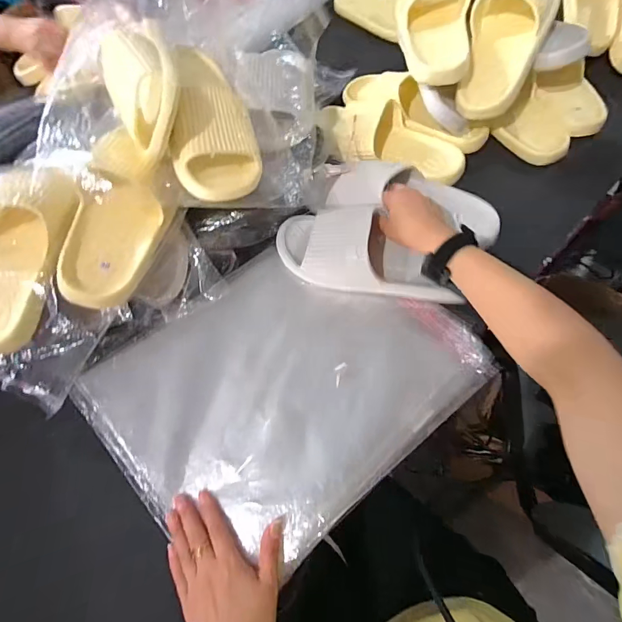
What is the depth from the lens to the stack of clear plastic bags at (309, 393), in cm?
46.0
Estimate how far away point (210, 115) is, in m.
0.433
